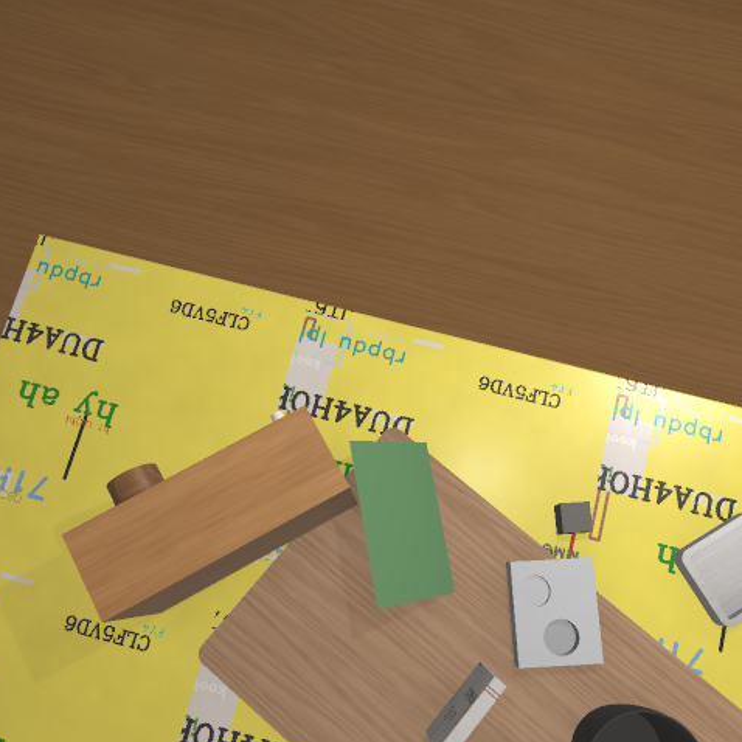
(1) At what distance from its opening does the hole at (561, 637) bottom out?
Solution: 1.5 centimeters
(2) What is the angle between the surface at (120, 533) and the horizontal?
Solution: 0°
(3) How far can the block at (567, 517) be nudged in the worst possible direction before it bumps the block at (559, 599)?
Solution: 2.4 centimeters
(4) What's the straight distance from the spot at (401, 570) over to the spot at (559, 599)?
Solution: 15.5 centimeters
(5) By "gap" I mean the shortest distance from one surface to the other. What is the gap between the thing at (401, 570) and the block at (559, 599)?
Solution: 5.2 centimeters
